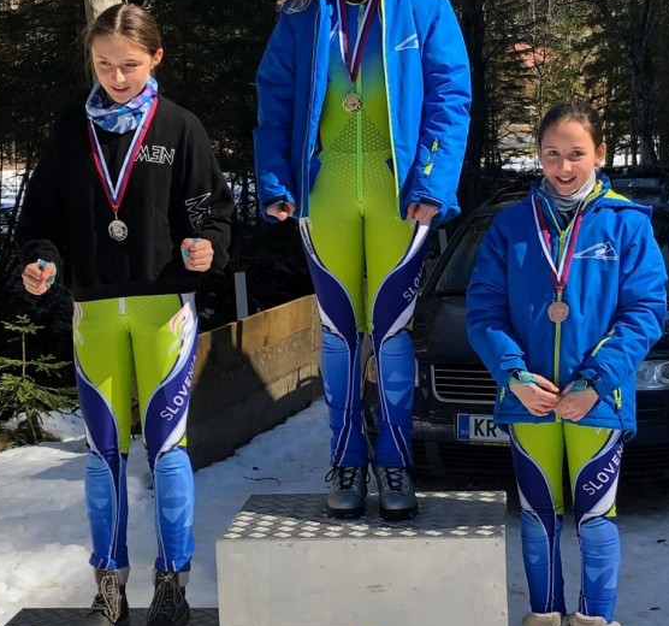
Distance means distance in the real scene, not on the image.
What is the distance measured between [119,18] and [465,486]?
12.8ft

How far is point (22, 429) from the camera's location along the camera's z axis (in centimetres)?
915

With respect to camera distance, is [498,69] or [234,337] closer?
[234,337]

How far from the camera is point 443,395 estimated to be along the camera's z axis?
20.1 feet

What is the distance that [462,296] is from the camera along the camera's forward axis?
684cm

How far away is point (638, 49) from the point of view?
22239 mm

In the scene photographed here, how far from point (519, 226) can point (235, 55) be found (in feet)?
33.4

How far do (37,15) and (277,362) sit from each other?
6.60m

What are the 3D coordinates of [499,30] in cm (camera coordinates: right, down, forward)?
(328, -559, 2257)

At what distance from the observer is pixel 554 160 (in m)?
3.56

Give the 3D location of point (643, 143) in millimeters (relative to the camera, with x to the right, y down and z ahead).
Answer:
(6165, -3378, 22686)

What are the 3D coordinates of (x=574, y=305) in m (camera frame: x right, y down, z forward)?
(0.73, -0.02, 3.45)

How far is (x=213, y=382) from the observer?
757 cm

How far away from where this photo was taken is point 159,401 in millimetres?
3754

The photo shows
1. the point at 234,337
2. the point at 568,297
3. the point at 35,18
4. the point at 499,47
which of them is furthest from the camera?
the point at 499,47

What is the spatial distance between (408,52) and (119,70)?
37.2 inches

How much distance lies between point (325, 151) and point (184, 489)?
48.1 inches

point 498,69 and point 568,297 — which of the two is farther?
point 498,69

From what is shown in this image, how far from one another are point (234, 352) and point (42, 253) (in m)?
4.26

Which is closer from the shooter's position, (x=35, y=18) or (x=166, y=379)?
(x=166, y=379)

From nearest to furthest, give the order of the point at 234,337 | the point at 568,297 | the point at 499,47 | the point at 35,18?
1. the point at 568,297
2. the point at 234,337
3. the point at 35,18
4. the point at 499,47

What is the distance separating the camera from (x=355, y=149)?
12.6ft

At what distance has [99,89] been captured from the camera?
12.4 feet
